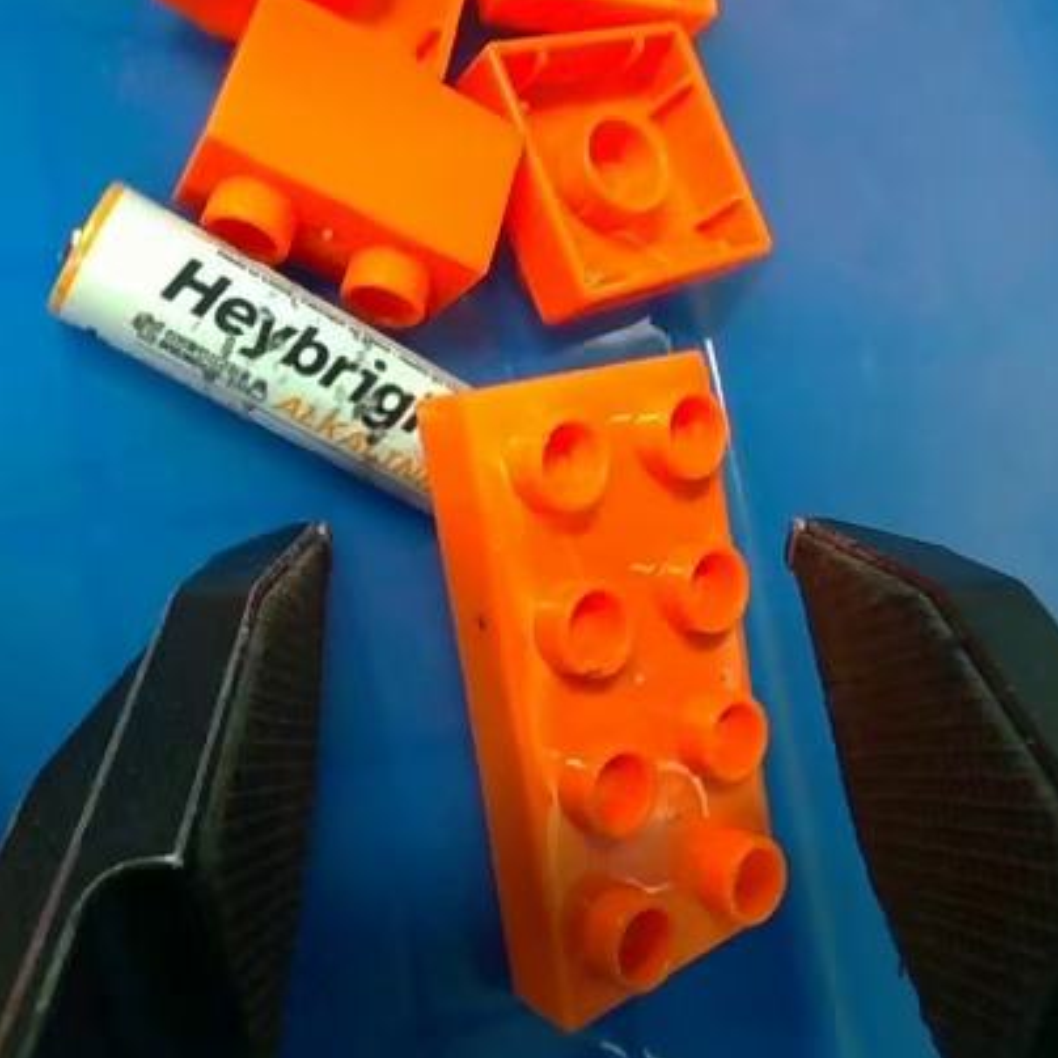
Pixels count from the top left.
Query: With the gripper opened to 5 centimeters, will the long orange brick fit between the fingers?
Result: Yep
Query: How long is the long orange brick in cm?
Result: 5.7
Query: Report the depth value at the long orange brick. (Unit: cm)
Result: 10.0
